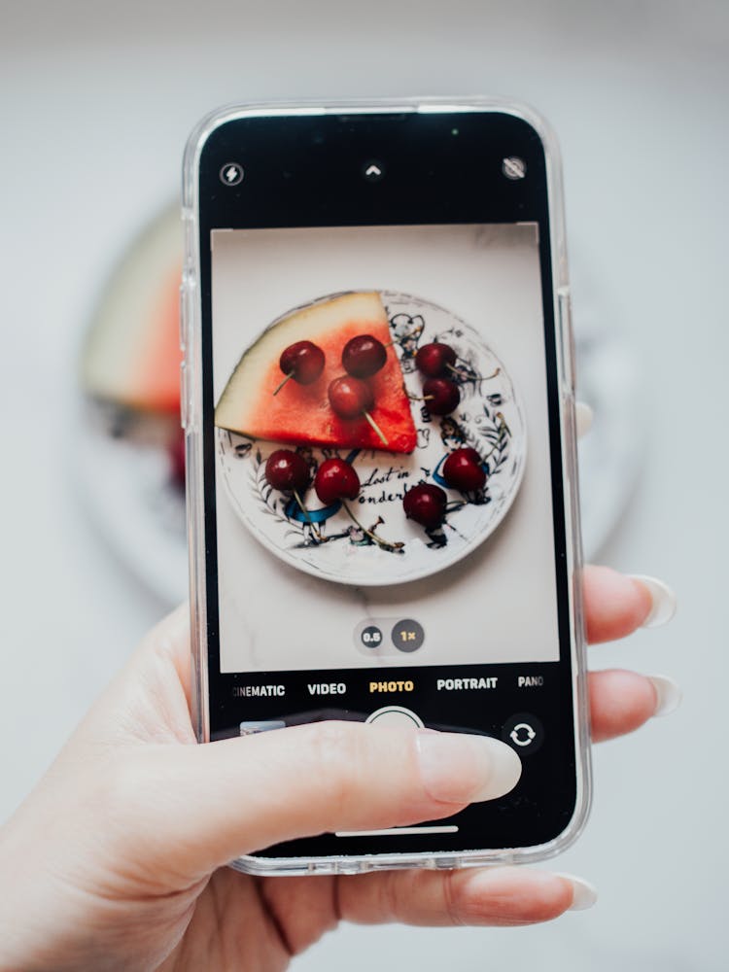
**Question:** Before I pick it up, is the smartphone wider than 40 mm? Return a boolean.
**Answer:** True

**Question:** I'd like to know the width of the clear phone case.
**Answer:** My estimate is 82 mm.

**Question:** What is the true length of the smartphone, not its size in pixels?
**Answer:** 162 mm, roughly.

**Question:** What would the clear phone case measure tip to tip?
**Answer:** It measures roughly 162 mm.

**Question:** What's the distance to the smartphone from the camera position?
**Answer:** Maybe 286 mm.

